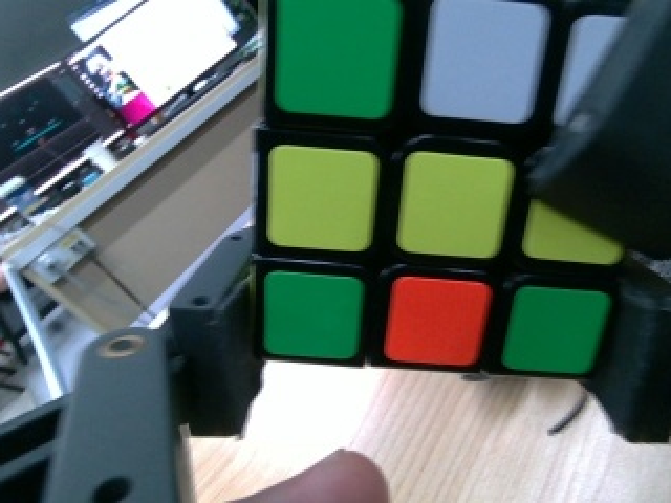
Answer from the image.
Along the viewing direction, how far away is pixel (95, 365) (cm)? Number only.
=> 6.7
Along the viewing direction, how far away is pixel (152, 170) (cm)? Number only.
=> 157.2
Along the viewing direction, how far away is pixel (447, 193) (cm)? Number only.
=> 7.4
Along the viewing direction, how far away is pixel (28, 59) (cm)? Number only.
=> 248.3
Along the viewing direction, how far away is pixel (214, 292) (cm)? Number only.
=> 7.8
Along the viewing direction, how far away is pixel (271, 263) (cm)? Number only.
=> 8.0
